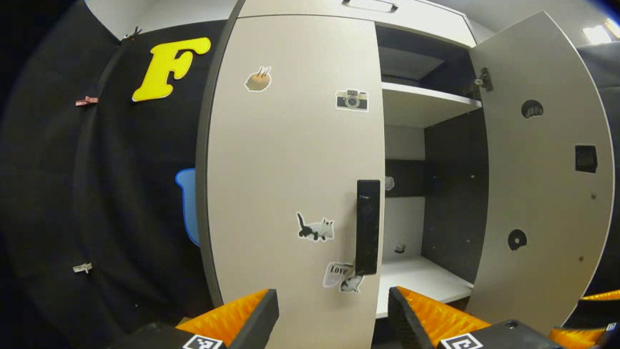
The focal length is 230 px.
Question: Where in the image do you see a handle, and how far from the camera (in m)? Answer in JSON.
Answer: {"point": [367, 227], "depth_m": 0.275}

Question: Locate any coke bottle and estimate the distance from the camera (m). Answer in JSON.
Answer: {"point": null, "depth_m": null}

